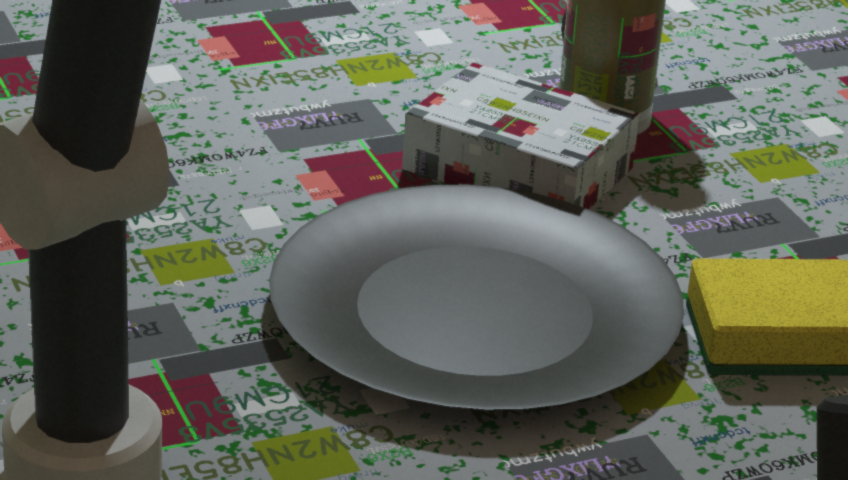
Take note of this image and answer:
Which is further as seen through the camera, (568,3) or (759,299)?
(568,3)

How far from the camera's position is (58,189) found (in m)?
0.901

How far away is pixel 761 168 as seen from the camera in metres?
1.311

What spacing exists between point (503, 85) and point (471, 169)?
0.226 feet

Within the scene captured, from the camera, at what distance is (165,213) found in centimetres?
122.7

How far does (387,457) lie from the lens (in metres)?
1.046

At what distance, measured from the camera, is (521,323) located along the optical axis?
3.756 feet

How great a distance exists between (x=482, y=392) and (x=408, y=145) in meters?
0.240

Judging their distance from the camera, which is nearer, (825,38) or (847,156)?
(847,156)

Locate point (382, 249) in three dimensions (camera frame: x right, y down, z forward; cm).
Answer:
(-2.2, 0.5, 119.4)

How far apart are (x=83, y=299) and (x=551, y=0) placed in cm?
62.7

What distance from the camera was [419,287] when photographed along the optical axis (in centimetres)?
116.9

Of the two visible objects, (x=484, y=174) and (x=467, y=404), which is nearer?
(x=467, y=404)

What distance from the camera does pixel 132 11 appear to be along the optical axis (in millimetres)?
852

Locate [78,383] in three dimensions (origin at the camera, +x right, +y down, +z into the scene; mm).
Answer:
(-151, 63, 968)

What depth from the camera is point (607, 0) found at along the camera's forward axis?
1.286 metres
